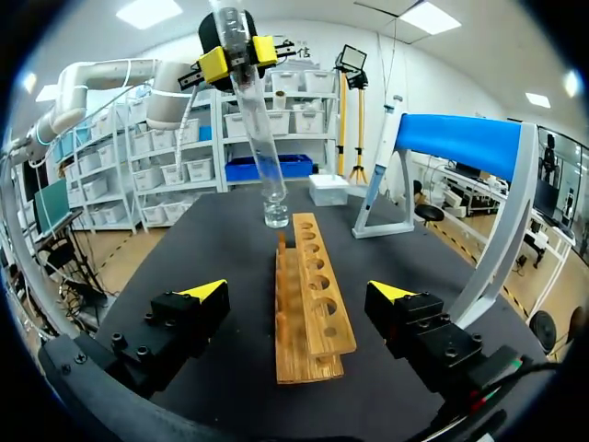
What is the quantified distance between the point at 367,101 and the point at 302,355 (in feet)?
8.722

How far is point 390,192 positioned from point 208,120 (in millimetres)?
2642

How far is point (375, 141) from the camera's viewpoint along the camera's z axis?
230.3 cm

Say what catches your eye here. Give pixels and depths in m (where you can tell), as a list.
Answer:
- pipette (379, 176): 0.340 m
- small clear beaker (277, 216)

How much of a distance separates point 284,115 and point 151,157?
1947mm

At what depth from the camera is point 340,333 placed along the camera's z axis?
4.89 inches

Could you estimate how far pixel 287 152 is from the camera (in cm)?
230.7

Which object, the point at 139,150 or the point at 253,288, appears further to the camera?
the point at 139,150

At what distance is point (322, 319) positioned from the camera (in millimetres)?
139

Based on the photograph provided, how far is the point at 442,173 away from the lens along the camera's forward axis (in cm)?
152.0

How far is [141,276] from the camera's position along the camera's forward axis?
0.276 metres

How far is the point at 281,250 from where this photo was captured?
0.845 feet

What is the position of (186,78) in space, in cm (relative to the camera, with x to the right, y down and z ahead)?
(-12.5, -15.2, 14.8)

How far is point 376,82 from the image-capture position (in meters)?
1.974

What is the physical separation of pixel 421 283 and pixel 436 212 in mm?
1667

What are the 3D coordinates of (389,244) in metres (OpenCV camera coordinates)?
(0.196, 0.062, 0.382)

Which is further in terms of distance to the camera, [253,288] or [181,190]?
[181,190]

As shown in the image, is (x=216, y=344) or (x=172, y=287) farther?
(x=172, y=287)
